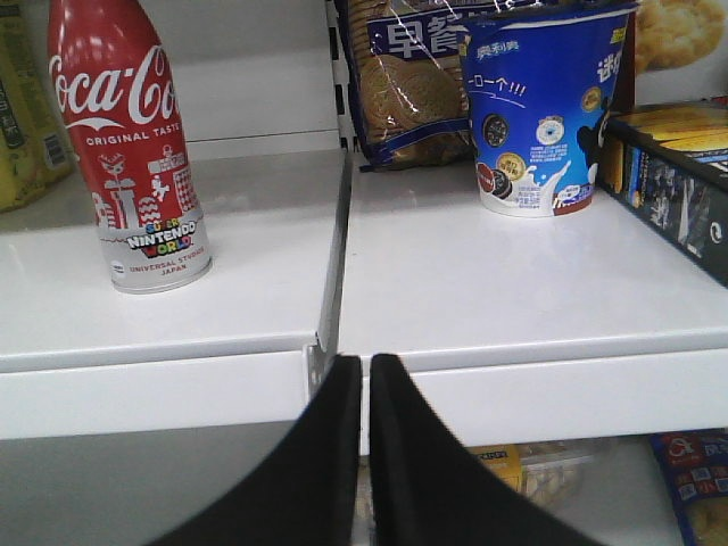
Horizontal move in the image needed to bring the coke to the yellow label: right.
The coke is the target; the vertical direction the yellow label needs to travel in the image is up.
